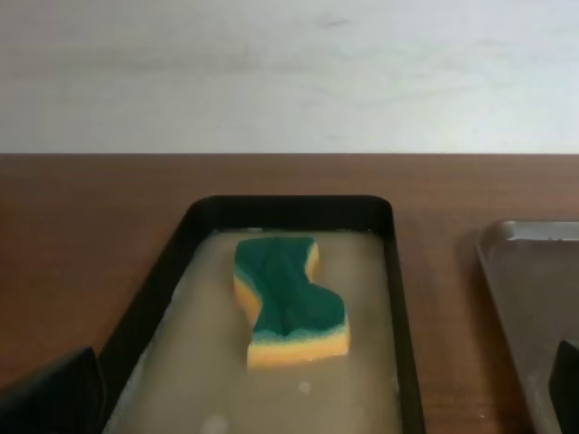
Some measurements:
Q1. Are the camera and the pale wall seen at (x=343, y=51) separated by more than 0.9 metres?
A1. Nope

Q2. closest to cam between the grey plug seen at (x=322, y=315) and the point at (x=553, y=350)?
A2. Can't see any grey plug

